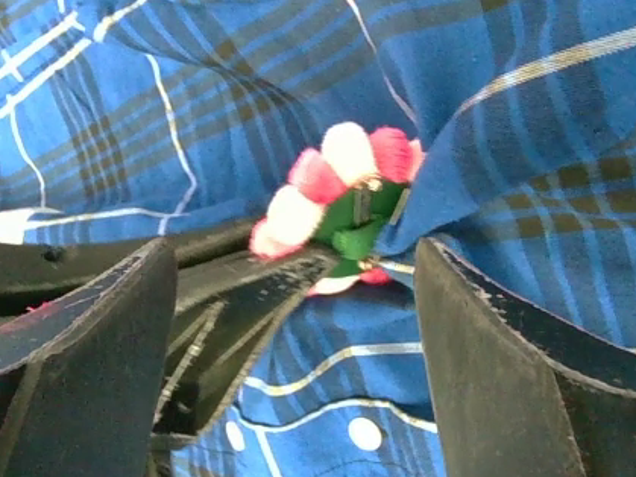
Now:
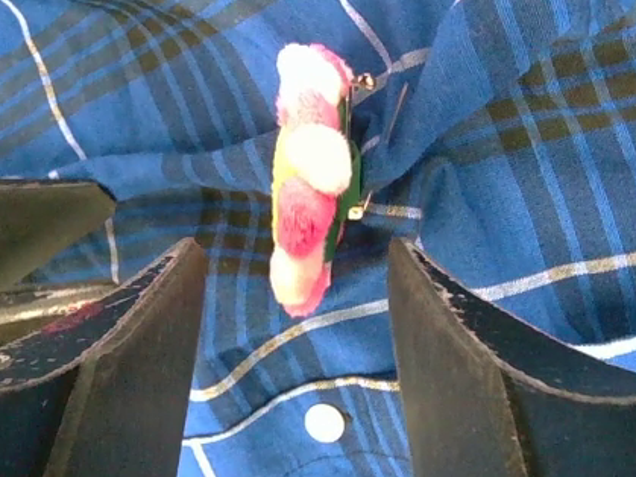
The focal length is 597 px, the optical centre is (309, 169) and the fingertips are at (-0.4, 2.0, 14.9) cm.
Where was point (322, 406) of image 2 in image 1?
[363, 419]
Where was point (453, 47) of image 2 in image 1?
[440, 160]
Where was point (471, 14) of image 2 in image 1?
[455, 136]
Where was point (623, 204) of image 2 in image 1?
[623, 303]
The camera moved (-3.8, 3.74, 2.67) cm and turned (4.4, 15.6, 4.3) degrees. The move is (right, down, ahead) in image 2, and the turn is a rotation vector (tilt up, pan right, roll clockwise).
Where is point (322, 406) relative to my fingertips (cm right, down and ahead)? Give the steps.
In image 1: (363, 419)
Lens distortion: small
Corrected for the turn = (363, 419) rotated by (-4.4, -15.6, -4.3) degrees = (220, 479)
Shift in x = 220 - 322 = -102 px
Pixels from centre = 220 - 309 = -89 px
Depth = (focal length * move right - pixels from centre * move ahead) / shift = (597 * (-3.8) - (-89) * 2.67) / (-102) = (-2268.6 - (-237.63)) / (-102) = -2030.97 / (-102) = 19.9 cm
Right of the camera = (x - centre x) * depth / focal length = (322 - 309) * 19.9 / 597 = 0.4 cm
Down from the camera = (y - centre y) * depth / focal length = (406 - 169) * 19.9 / 597 = 7.9 cm
Offset = (right, down, depth) - fingertips = (0.4, 7.9, 19.9) - (-0.4, 2.0, 14.9) = (0.8, 5.9, 5.0) cm
Would closing now pinch that exact spot? no
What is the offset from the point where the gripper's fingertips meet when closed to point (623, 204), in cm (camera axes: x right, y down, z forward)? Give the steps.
In image 1: (623, 303)
Lens distortion: small
Corrected for the turn = (623, 303) rotated by (-4.4, -15.6, -4.3) degrees = (451, 320)
Shift in x = 451 - 623 = -172 px
Pixels from centre = 451 - 309 = 142 px
Depth = (focal length * move right - pixels from centre * move ahead) / shift = (597 * (-3.8) - 142 * 2.67) / (-172) = (-2268.6 - 379.14) / (-172) = -2647.74 / (-172) = 15.4 cm
Right of the camera = (x - centre x) * depth / focal length = (623 - 309) * 15.4 / 597 = 8.1 cm
Down from the camera = (y - centre y) * depth / focal length = (204 - 169) * 15.4 / 597 = 0.9 cm
Offset = (right, down, depth) - fingertips = (8.1, 0.9, 15.4) - (-0.4, 2.0, 14.9) = (8.5, -1.1, 0.5) cm
Would closing now pinch that exact spot? no
